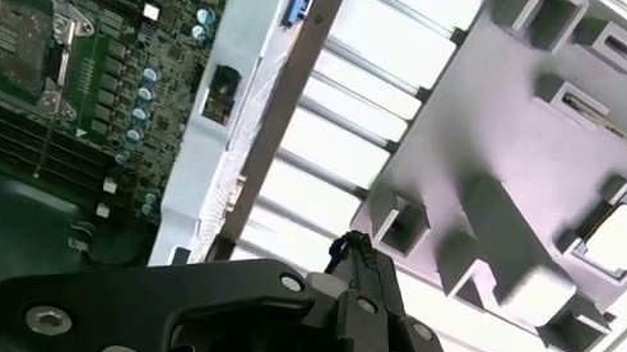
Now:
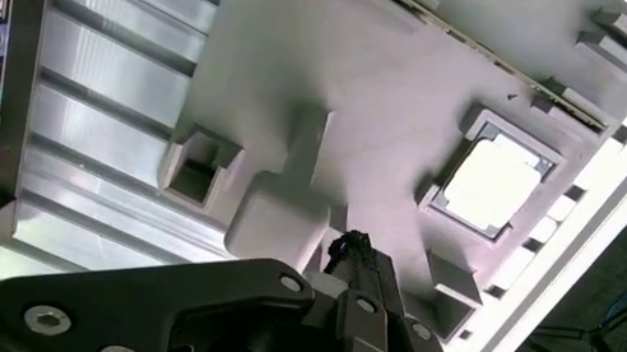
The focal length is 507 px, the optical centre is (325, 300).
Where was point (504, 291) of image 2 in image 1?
[614, 317]
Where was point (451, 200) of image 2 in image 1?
[589, 249]
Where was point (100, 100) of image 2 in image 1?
[317, 172]
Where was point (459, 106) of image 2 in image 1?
[601, 177]
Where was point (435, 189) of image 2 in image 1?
[578, 240]
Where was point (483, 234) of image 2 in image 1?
[611, 274]
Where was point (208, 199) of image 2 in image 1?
[409, 250]
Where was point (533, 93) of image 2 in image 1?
out of view
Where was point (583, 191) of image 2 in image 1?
out of view
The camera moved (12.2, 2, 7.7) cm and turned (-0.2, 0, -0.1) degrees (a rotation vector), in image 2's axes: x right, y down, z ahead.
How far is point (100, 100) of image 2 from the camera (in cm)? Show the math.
Same point in image 1: (317, 172)
Lens distortion: small
With the camera's turn undone = (317, 172) rotated by (0.2, 0, 0.1) degrees = (317, 170)
Parallax in x = 317 − 100 = 217 px
Pixels from centre = 317 − 325 = -8 px
Depth = (focal length × move right − pixels from centre × move ahead) / parallax = (507 × 12.2 − (-8) × 7.7) / 217 = (6185.4 − (-61.6)) / 217 = 6247 / 217 = 28.8 cm
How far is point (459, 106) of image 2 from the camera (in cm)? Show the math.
Same point in image 1: (601, 177)
Lens distortion: small
With the camera's turn undone = (601, 177) rotated by (0.2, 0, 0.1) degrees = (601, 176)
Parallax in x = 601 − 459 = 142 px
Pixels from centre = 601 − 325 = 276 px
Depth = (focal length × move right − pixels from centre × move ahead) / parallax = (507 × 12.2 − 276 × 7.7) / 142 = (6185.4 − 2125.2) / 142 = 4060.2 / 142 = 28.6 cm
